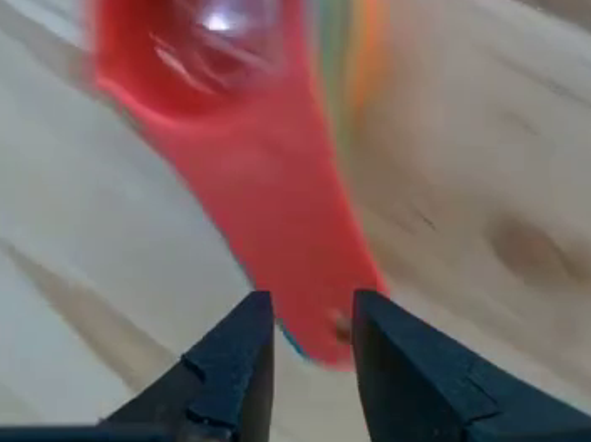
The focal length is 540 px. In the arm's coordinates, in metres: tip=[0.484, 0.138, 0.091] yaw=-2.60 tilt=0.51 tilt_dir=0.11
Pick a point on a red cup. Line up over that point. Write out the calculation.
Red cup: at (221, 32)
Going straight down, the gripper lands at: (370, 275)
Offset right in the image ≈ -0.042 m
Offset up in the image ≈ 0.062 m
Image right, in the arm's axes = (cos(yaw), sin(yaw)) = (cos(-2.60), sin(-2.60)) = (-0.857, -0.516)
Image up, in the arm's axes = (-sin(yaw), cos(yaw)) = (0.516, -0.857)
Move = offset right × image right + offset up × image up = -0.042 × (-0.857, -0.516) + 0.062 × (0.516, -0.857) = (0.068, -0.031) m
Target = tip + move = (0.484, 0.138) + (0.068, -0.031) = (0.552, 0.107) m
Length of the move = √(0.068² + (-0.031)²) = 0.075 m
Lined up before moving (within 0.02 m)? 0.075 ≥ 0.02, so no
